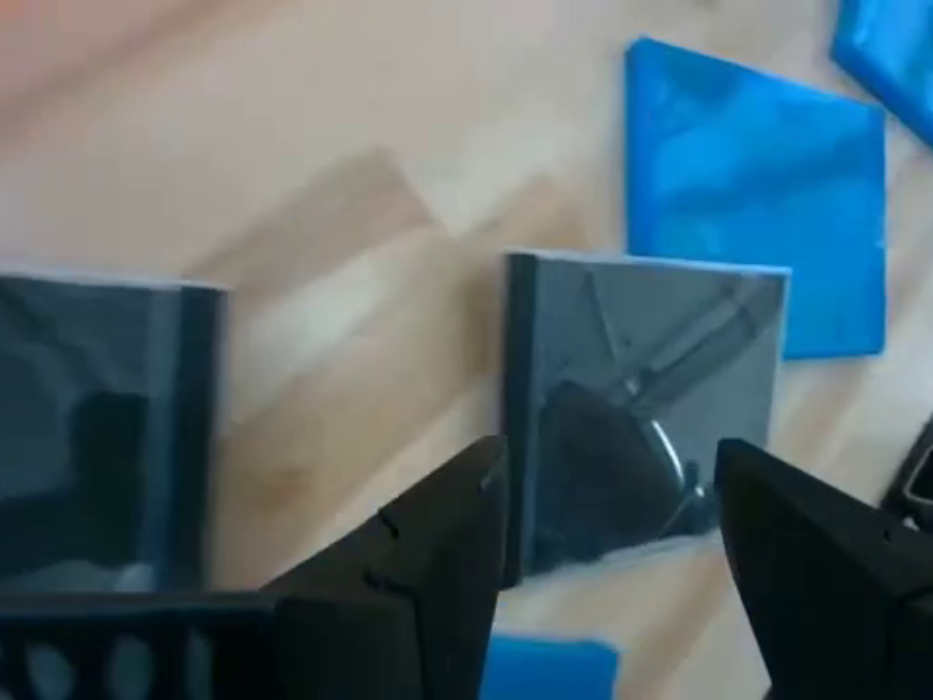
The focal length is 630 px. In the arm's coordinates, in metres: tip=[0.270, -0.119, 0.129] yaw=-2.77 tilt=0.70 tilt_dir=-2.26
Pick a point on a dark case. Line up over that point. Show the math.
Dark case: pixel (49, 428)
Going straight down, the gripper lands at: (360, 404)
Error right in the image ≈ -0.085 m
Error up in the image ≈ 0.000 m
Image right, in the arm's axes = (cos(yaw), sin(yaw)) = (cos(-2.77), sin(-2.77)) = (-0.932, -0.363)
Image up, in the arm's axes = (-sin(yaw), cos(yaw)) = (0.363, -0.932)
Move = error right × image right + error up × image up = -0.085 × (-0.932, -0.363) + 0.000 × (0.363, -0.932) = (0.079, 0.031) m
New position = tip + move = (0.270, -0.119) + (0.079, 0.031) = (0.349, -0.088) m
Length of the move = √(0.079² + 0.031²) = 0.085 m
Lined up to begin with (within 0.02 m)? 0.085 ≥ 0.02, so no
